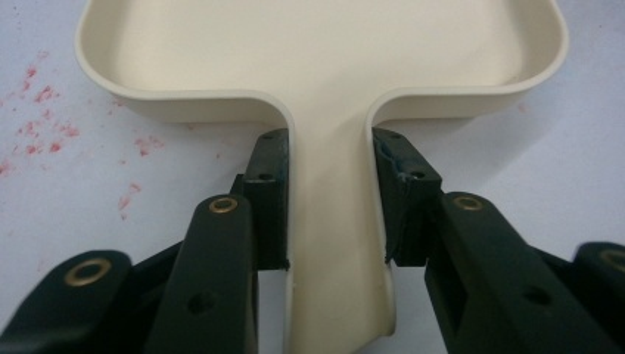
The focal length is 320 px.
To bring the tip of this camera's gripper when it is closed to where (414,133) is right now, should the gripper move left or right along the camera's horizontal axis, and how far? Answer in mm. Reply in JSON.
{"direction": "right", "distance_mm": 38}

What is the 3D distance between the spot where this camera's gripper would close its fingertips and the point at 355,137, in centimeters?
1.4

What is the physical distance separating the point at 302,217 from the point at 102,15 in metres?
0.100

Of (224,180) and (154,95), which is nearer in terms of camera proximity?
(154,95)

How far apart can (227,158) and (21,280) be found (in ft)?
0.305

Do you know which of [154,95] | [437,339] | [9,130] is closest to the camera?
[154,95]

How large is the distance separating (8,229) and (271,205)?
13.4cm

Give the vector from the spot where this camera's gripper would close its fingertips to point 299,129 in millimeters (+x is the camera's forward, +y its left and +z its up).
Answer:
(3, 9, 12)

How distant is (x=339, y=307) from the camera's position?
8.8cm

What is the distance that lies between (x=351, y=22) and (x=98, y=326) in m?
0.135

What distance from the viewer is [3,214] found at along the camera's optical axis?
131 millimetres

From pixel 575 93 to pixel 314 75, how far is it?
4.49 inches

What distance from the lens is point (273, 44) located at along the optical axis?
0.428 feet

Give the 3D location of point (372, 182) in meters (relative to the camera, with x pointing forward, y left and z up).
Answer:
(0.087, -0.016, -0.001)

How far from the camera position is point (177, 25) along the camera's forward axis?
0.135 metres

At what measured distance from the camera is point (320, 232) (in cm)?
9.6

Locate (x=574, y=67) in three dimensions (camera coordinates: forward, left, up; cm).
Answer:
(14.0, -11.6, 4.9)

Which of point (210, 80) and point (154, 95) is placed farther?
point (210, 80)

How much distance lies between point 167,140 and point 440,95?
109 millimetres

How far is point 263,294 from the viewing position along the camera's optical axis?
0.117 metres

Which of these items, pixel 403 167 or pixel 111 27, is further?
pixel 111 27

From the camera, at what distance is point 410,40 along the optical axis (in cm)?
13.0

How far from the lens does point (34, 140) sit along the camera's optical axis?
5.46 inches

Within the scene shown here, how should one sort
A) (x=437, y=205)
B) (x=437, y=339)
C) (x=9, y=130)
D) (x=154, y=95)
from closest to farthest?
(x=437, y=205) → (x=154, y=95) → (x=437, y=339) → (x=9, y=130)

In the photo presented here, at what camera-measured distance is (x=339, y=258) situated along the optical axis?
93 mm

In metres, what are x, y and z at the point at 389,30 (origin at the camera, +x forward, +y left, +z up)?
(0.133, -0.032, 0.061)

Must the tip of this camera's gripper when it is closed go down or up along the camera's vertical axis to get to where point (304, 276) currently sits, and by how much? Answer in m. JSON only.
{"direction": "down", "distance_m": 0.033}
